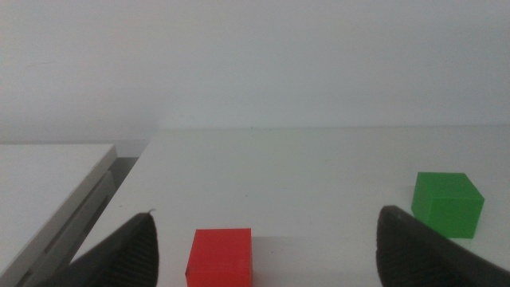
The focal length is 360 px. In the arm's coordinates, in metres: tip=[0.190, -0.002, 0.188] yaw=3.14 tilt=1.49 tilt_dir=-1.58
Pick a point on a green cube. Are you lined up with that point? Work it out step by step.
Green cube: at (448, 204)
Going straight down, the gripper lands: below the image
Gap right in the image ≈ 0.192 m
Gap up in the image ≈ 0.202 m
Image right, in the arm's axes = (cos(yaw), sin(yaw)) = (cos(3.14), sin(3.14)) = (-1.000, 0.002)
Image up, in the arm's axes = (-sin(yaw), cos(yaw)) = (-0.002, -1.000)
Move = gap right × image right + gap up × image up = 0.192 × (-1.000, 0.002) + 0.202 × (-0.002, -1.000) = (-0.192, -0.202) m
New position = tip + move = (0.190, -0.002) + (-0.192, -0.202) = (-0.002, -0.204) m
Length of the move = √((-0.192)² + (-0.202)²) = 0.279 m
Lined up (within 0.02 m)? 0.279 ≥ 0.02, so no
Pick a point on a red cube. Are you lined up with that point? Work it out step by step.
Red cube: at (219, 257)
Going straight down, the gripper lands: below the image
Gap right in the image ≈ -0.031 m
Gap up in the image ≈ 0.112 m
Image right, in the arm's axes = (cos(yaw), sin(yaw)) = (cos(3.14), sin(3.14)) = (-1.000, 0.002)
Image up, in the arm's axes = (-sin(yaw), cos(yaw)) = (-0.002, -1.000)
Move = gap right × image right + gap up × image up = -0.031 × (-1.000, 0.002) + 0.112 × (-0.002, -1.000) = (0.031, -0.112) m
New position = tip + move = (0.190, -0.002) + (0.031, -0.112) = (0.221, -0.114) m
Length of the move = √(0.031² + (-0.112)²) = 0.116 m
Lined up (within 0.02 m)? 0.116 ≥ 0.02, so no
